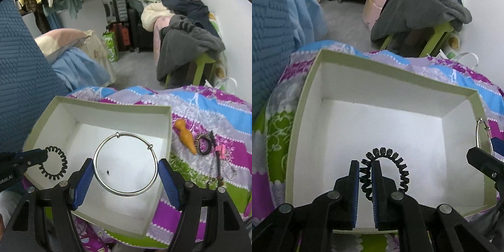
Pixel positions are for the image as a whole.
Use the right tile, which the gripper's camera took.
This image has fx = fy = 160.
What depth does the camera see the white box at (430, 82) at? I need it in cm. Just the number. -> 19.4
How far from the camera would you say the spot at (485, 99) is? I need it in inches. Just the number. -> 15.8
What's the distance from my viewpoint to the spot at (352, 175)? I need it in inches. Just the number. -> 3.9
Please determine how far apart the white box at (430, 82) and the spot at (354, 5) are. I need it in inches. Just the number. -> 56.2
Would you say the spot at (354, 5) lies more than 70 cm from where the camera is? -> yes
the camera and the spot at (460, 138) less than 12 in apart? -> yes
